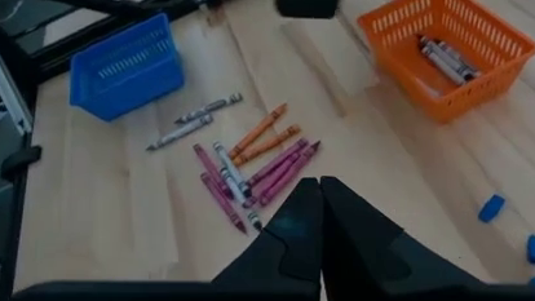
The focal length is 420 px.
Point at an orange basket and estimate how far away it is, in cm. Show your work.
Pixel: (434, 13)
Opposite edges: (396, 0), (499, 94)
Apparent size = √((499 − 396)² + (94 − 0)²) = 139 px
True size ≈ 15.3 cm
Distance from the camera = focal length × true size ÷ apparent size = 420 × 15.3 ÷ 139 = 46.2 cm
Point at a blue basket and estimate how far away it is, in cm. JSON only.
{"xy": [150, 72], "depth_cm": 54.6}
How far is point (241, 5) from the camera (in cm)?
66.1
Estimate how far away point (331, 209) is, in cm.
8.4
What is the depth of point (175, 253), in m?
0.43
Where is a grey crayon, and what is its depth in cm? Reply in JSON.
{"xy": [204, 120], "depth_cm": 52.4}
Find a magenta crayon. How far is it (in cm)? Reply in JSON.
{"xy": [303, 144], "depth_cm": 45.5}
